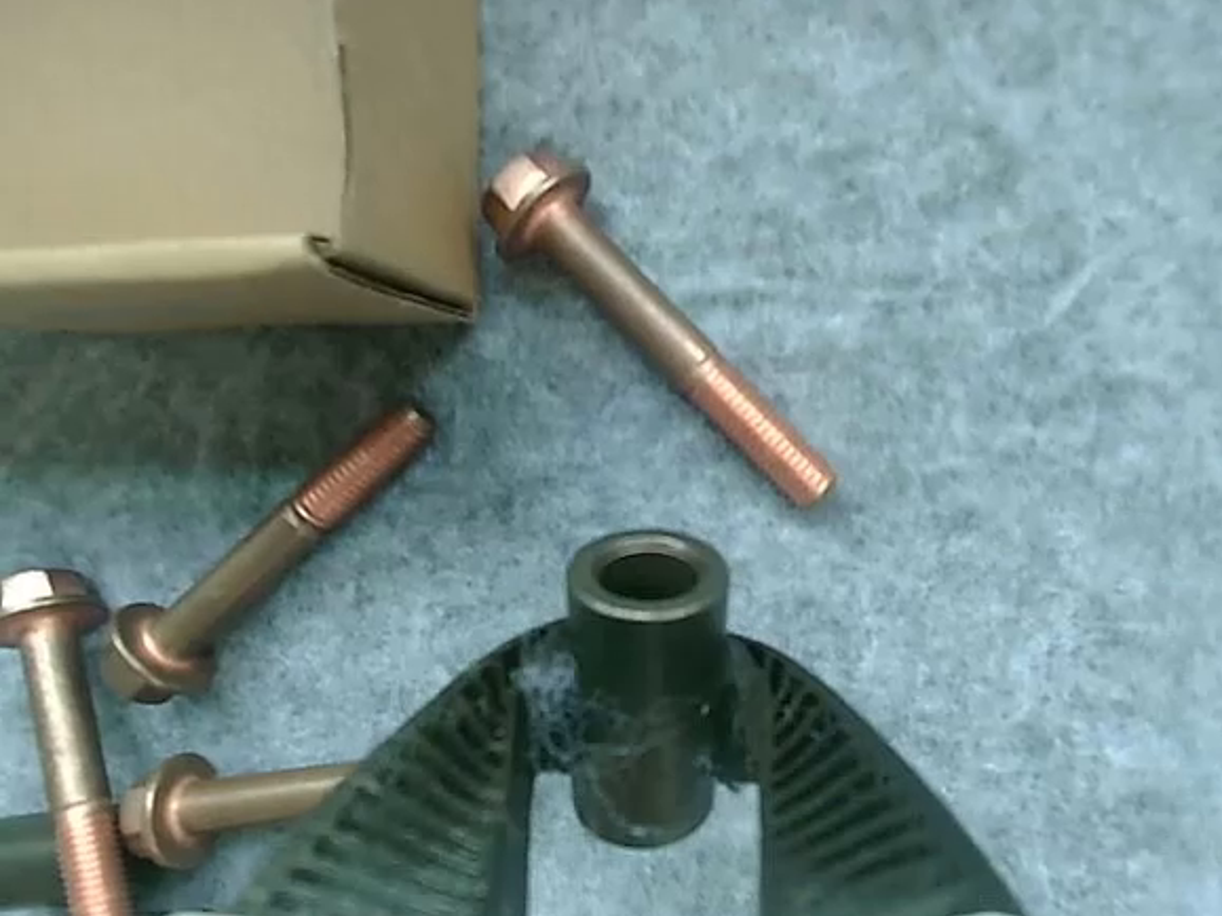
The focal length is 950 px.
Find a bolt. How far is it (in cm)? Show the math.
Location: (655, 357)
Edge pixels: (506, 167), (757, 469)
Apparent size = sqrt((757 - 506)**2 + (469 - 167)**2) = 393 px
Physical size ~ 6.5 cm
Depth = focal length * physical size / apparent size = 950 * 6.5 / 393 = 15.7 cm
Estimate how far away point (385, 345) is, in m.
0.175
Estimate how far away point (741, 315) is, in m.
0.163
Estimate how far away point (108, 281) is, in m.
0.130
